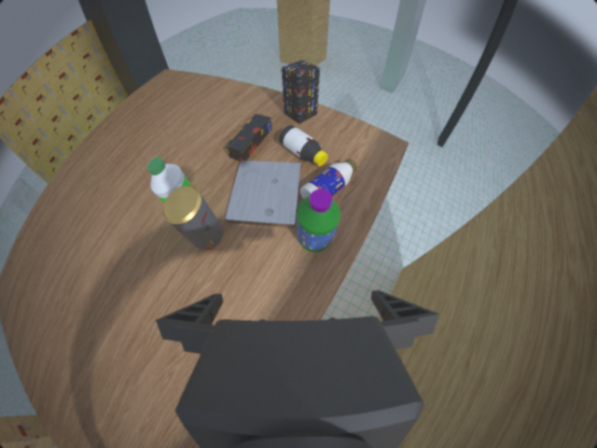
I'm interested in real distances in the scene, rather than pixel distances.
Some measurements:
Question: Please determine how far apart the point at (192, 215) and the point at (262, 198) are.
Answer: 16 cm

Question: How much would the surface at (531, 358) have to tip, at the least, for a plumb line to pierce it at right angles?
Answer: 90°

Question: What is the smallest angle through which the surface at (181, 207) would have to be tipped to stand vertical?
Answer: 90°

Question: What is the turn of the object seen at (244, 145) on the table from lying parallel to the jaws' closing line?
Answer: 62°

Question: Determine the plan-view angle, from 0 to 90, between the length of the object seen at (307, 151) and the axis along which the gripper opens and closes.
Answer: 47°

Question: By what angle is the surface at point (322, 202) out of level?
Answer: 1°

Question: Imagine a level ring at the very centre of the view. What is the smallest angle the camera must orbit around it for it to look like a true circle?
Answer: 25°

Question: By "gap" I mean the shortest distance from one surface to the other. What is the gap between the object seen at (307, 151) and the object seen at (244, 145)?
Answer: 5 cm

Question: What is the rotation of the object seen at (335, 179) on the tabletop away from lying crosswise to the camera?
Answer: 43°

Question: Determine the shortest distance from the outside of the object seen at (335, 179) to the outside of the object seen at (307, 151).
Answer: 2 cm

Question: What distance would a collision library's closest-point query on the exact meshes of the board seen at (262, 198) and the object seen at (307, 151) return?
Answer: 1 cm

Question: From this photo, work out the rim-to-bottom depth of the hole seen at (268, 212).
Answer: 1 cm

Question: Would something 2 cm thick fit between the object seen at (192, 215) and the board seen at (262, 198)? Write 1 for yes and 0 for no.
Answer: 0

